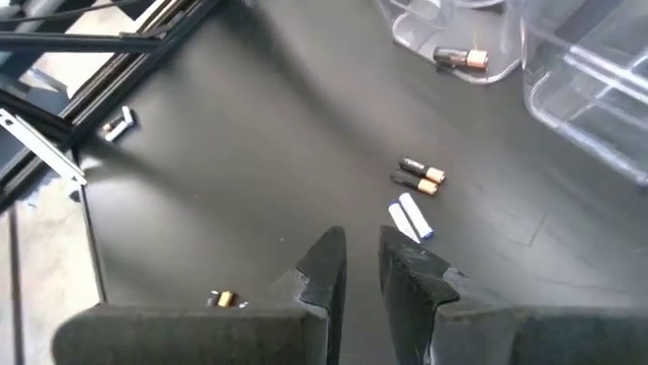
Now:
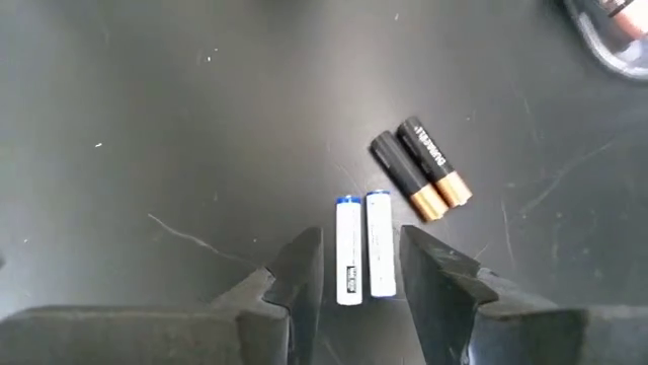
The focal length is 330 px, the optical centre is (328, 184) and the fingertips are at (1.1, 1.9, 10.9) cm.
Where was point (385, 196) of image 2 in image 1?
[406, 194]
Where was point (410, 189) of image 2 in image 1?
[415, 185]
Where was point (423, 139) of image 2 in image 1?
[410, 162]
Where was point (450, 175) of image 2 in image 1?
[429, 170]
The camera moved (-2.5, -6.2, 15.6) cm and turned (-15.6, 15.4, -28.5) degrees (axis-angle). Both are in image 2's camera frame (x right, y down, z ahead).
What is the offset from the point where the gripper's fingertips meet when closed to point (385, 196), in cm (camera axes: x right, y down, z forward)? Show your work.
In image 1: (406, 194)
Lens distortion: small
Corrected for the turn = (406, 194) rotated by (15.6, -15.4, 28.5) degrees = (328, 121)
Parallax in y = 121 - 196 = -75 px
Pixels from centre = 121 - 184 = -63 px
Depth = (focal length × move down - pixels from centre × move ahead) / parallax = (330 × (-6.2) - (-63) × 15.6) / (-75) = (-2046 - (-982.8)) / (-75) = -1063.2 / (-75) = 14.2 cm
Right of the camera = (x - centre x) × depth / focal length = (385 - 328) × 14.2 / 330 = 2.5 cm
Down from the camera = (y - centre y) × depth / focal length = (196 - 184) × 14.2 / 330 = 0.5 cm
Offset = (right, down, depth) - fingertips = (2.5, 0.5, 14.2) - (1.1, 1.9, 10.9) = (1.4, -1.4, 3.3) cm
Between the fingers? no
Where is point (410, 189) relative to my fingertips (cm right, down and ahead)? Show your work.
In image 1: (415, 185)
Lens distortion: small
Corrected for the turn = (415, 185) rotated by (15.6, -15.4, 28.5) degrees = (340, 118)
Parallax in y = 118 - 189 = -71 px
Pixels from centre = 118 - 184 = -66 px
Depth = (focal length × move down - pixels from centre × move ahead) / parallax = (330 × (-6.2) - (-66) × 15.6) / (-71) = (-2046 - (-1029.6)) / (-71) = -1016.4 / (-71) = 14.3 cm
Right of the camera = (x - centre x) × depth / focal length = (410 - 328) × 14.3 / 330 = 3.6 cm
Down from the camera = (y - centre y) × depth / focal length = (189 - 184) × 14.3 / 330 = 0.2 cm
Offset = (right, down, depth) - fingertips = (3.6, 0.2, 14.3) - (1.1, 1.9, 10.9) = (2.5, -1.7, 3.4) cm
Between the fingers? no
